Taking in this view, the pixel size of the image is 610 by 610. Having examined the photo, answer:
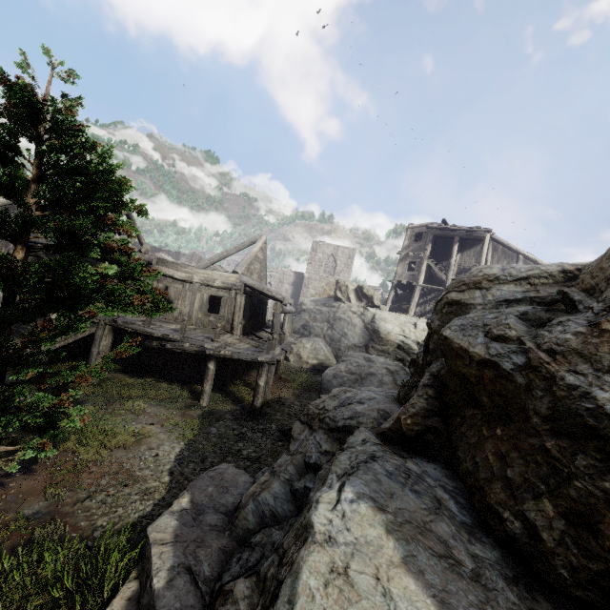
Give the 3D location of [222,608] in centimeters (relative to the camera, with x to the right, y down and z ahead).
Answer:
(-90, 330, 331)

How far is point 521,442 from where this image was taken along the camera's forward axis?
3158mm

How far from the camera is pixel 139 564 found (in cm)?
470

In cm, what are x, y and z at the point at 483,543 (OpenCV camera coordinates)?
(183, 244, 312)

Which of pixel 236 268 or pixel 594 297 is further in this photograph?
pixel 236 268

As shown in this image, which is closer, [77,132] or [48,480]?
[77,132]

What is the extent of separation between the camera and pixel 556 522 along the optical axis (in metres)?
2.67

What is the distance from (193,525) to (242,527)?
913 mm

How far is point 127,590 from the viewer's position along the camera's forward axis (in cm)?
429

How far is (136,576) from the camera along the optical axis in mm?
4539

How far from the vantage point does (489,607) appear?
104 inches

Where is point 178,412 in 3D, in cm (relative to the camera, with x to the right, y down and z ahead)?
(-480, 408, 1160)

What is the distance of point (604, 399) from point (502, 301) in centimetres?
210

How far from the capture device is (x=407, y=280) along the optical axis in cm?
2844

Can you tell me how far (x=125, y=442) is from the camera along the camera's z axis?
8695 mm

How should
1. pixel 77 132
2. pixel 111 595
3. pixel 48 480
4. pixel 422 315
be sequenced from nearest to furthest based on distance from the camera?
pixel 111 595
pixel 77 132
pixel 48 480
pixel 422 315

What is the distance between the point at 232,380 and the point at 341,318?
11417 millimetres

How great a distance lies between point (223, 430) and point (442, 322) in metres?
8.66

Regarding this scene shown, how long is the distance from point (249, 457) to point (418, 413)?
6.59 m

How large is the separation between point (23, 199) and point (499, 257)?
30.7 m

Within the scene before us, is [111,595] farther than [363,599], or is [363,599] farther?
[111,595]

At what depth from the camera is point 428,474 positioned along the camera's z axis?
3.88m

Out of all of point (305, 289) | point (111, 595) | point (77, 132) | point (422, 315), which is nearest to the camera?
point (111, 595)
